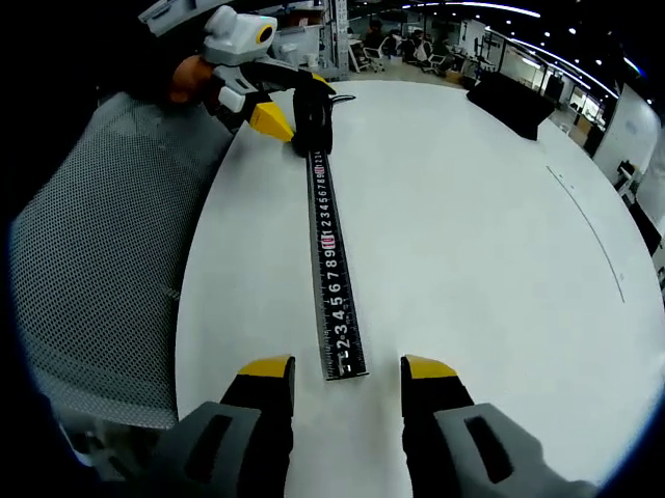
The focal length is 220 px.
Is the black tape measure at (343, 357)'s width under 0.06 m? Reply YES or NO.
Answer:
YES
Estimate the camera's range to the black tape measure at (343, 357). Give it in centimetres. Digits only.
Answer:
13
